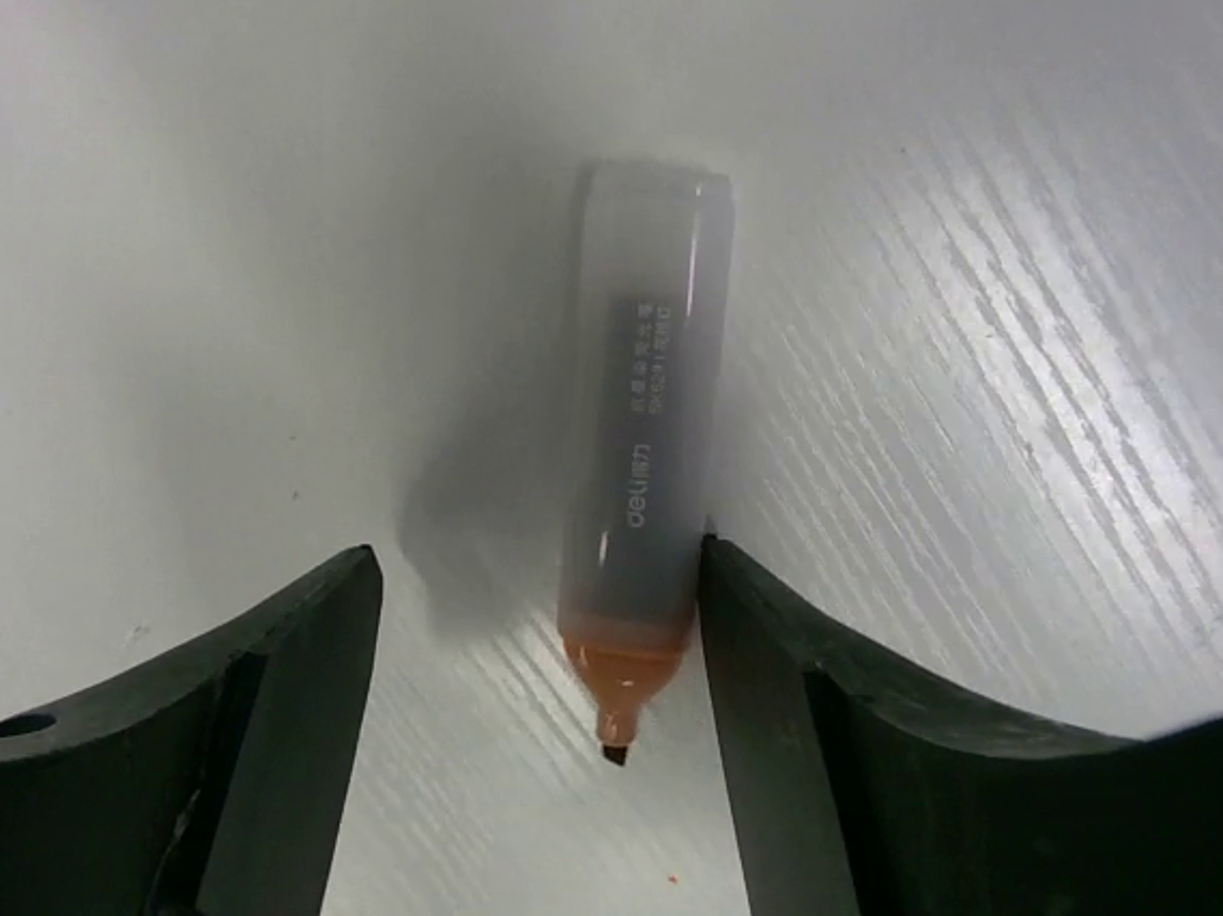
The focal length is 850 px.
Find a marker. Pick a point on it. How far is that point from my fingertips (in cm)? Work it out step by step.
Where the fingertips would meet: at (537, 561), depth ≈ 14.9 cm
Marker: at (656, 220), depth ≈ 13.7 cm
Ahead = object depth - fingertip depth = 13.7 - 14.9 = -1.2 cm
Right of the fingertips ≈ 2.0 cm
Down from the fingertips ≈ -5.6 cm
Straight-line distance = √(ahead² + right² + down²) = √((-1.2)² + 2.0² + (-5.6)²) = 6.1 cm
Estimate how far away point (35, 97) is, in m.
0.153
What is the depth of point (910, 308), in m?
0.132
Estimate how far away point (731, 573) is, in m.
0.125
